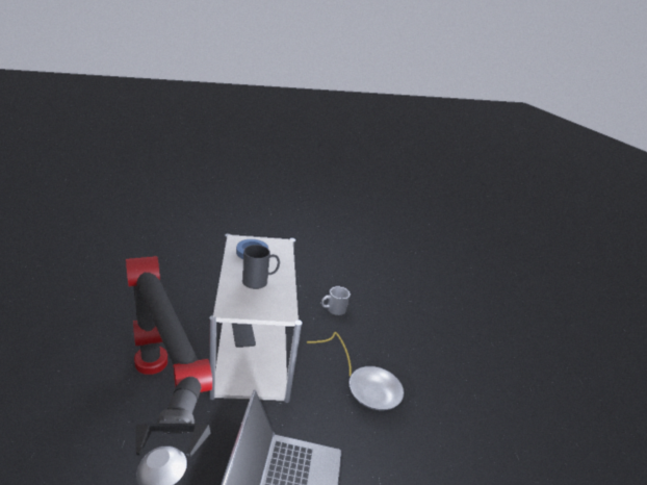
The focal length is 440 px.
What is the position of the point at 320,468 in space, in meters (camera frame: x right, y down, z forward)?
(-0.008, 0.638, 1.220)

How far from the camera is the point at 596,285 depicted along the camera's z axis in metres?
2.36

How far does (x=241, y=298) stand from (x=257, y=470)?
1.556 ft

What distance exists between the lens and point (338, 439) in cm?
132.4

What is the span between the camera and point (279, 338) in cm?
164.3

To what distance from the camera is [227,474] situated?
38.86 inches

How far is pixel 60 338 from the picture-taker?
1.49m

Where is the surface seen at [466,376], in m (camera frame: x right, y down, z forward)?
(0.523, 0.496, 1.644)

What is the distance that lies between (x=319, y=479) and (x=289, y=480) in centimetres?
8.4

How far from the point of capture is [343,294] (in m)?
1.87

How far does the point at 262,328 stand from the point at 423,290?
816 mm

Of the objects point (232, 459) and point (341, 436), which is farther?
point (341, 436)

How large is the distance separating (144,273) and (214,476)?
23.47 inches

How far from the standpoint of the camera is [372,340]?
173.3 cm

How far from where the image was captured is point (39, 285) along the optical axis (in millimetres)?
1715
